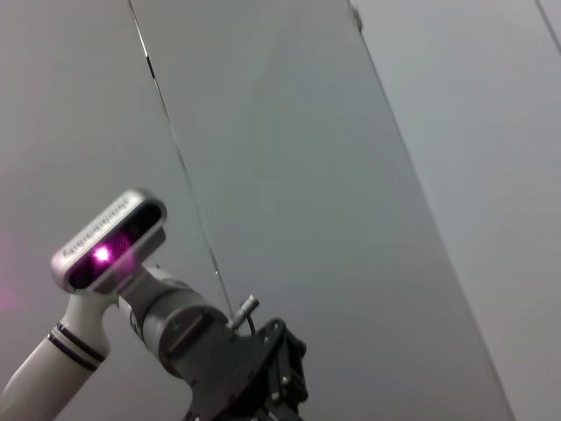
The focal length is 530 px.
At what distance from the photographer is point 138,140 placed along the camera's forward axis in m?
0.856

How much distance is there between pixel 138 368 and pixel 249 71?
0.520m

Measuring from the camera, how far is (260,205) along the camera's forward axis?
0.872m

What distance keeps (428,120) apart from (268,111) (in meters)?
0.269

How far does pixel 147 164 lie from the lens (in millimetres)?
849

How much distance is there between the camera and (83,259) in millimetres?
404

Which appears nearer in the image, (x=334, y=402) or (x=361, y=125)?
(x=334, y=402)

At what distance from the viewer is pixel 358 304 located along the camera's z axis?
0.869m

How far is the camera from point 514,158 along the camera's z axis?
2.418ft

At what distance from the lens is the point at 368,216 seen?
911 mm

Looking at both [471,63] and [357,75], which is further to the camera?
[357,75]

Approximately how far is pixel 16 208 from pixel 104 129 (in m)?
0.177

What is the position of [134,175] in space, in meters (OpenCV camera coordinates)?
(-0.240, -0.057, 0.840)

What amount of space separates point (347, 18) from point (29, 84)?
1.864ft

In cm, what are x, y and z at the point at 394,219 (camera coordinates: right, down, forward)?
(18.8, 1.3, 92.1)

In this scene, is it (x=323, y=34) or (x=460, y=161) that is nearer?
(x=460, y=161)

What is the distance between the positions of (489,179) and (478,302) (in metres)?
0.225

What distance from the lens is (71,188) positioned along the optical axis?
2.672ft

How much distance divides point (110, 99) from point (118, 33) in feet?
0.399

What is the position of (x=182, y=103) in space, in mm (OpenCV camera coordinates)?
(-173, -182, 889)

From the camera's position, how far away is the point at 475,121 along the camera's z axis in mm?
785
